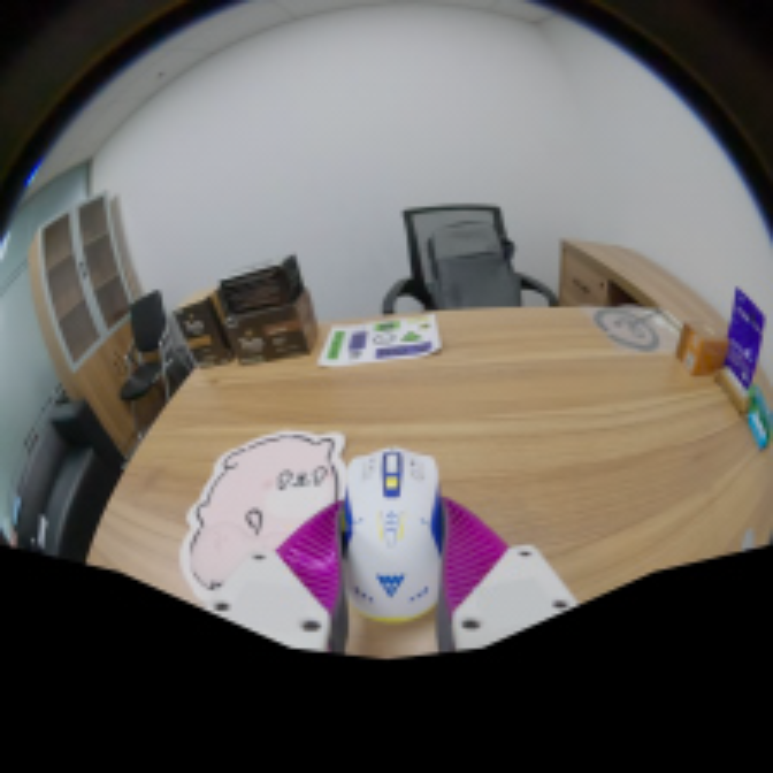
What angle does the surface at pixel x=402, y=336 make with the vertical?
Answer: 89 deg
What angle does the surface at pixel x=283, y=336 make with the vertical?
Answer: 4 deg
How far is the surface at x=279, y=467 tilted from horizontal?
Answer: 1 deg
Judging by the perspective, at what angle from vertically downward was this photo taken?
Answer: 53 deg
